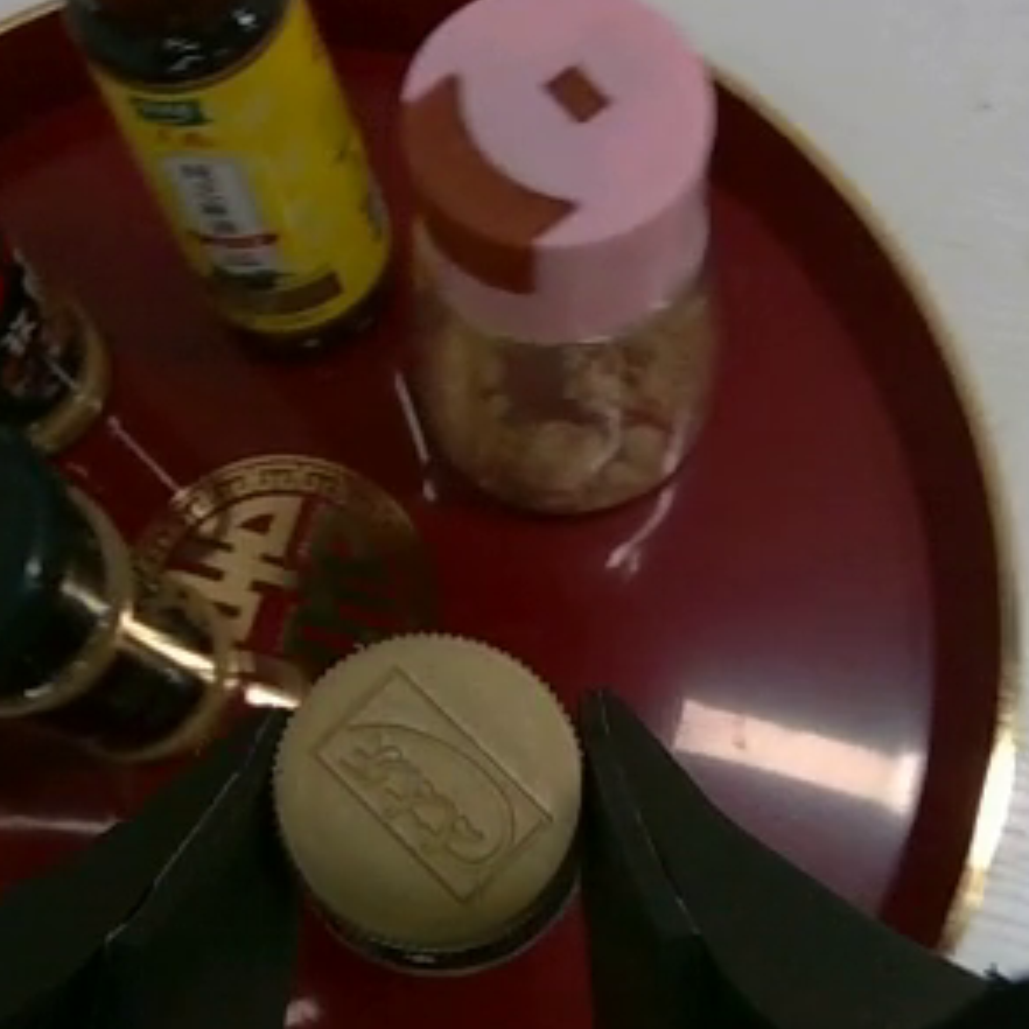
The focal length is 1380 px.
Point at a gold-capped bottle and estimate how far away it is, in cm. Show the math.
Location: (428, 792)
Edges: (427, 635), (427, 964)
Apparent span = 964 − 635 = 329 px
Real span ≈ 2.9 cm
Depth = focal length × real span ÷ apparent span = 1380 × 2.9 ÷ 329 = 12.2 cm
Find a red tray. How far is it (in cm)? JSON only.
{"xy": [831, 582], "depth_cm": 29.1}
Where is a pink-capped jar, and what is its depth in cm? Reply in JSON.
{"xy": [558, 229], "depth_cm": 19.9}
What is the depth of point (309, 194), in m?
0.257
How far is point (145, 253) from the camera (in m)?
0.326
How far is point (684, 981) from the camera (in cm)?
7.5
